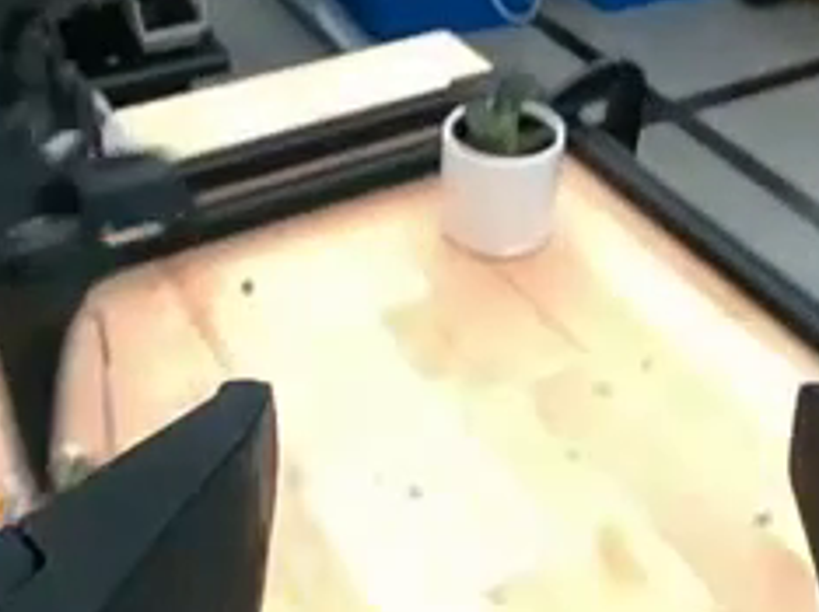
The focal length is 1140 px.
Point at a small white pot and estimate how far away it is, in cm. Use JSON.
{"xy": [498, 190], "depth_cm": 69.1}
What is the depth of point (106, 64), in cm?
232.7
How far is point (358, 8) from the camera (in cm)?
275.9
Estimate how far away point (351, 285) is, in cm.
69.5
